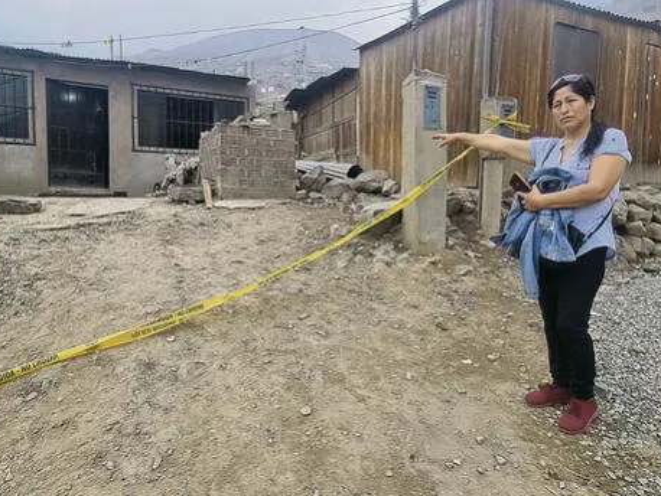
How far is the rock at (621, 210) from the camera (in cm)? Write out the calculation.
Edges: (621, 198), (619, 225)
Actual size: about 36.8 cm
Size in the image = sqrt((621 - 619)^2 + (225 - 198)^2) = 27 px
Focal length: about 490 px
Distance = focal length * actual size / size in the image = 490 * 36.8 / 27 = 667.9 cm
